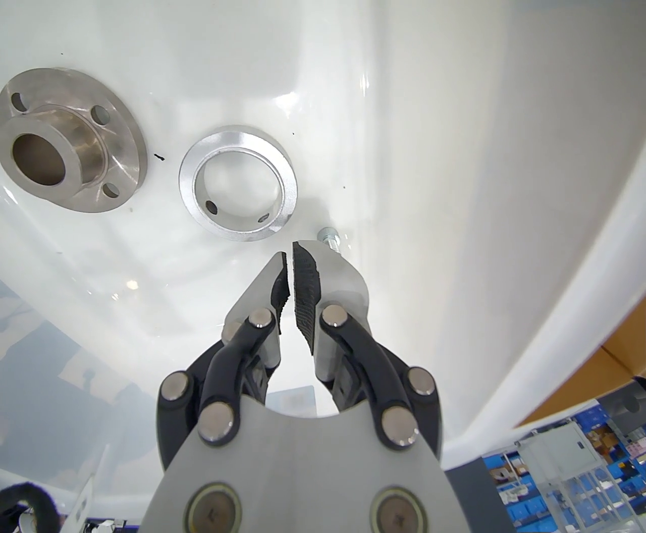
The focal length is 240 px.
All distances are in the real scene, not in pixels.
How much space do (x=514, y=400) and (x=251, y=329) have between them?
8.2cm

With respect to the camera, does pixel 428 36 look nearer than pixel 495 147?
Yes

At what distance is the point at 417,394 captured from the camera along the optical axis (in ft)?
0.22

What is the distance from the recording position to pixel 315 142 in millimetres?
107

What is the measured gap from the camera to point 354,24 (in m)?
0.08

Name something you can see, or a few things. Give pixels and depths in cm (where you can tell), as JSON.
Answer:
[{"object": "aluminium collar ring", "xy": [236, 182]}, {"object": "steel flange", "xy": [65, 161], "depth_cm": 7.8}, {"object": "white tray", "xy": [505, 201]}, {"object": "small bolt", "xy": [326, 235]}]

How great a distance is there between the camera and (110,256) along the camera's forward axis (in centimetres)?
13.2

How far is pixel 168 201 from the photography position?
0.12 meters

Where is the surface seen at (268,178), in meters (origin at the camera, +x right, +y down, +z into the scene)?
(-0.020, -0.037, 0.115)

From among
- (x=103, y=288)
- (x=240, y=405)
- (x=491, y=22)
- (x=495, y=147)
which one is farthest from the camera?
(x=103, y=288)

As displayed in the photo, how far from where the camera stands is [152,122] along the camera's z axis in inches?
3.75

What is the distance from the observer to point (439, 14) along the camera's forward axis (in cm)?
8.2

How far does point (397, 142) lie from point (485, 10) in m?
0.06

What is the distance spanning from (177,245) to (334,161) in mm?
93

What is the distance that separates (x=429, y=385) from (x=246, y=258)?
10.9 cm

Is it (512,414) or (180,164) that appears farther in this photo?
(180,164)

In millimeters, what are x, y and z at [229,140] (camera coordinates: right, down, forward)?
(-32, -47, 95)

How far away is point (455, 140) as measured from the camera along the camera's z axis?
11.2 centimetres
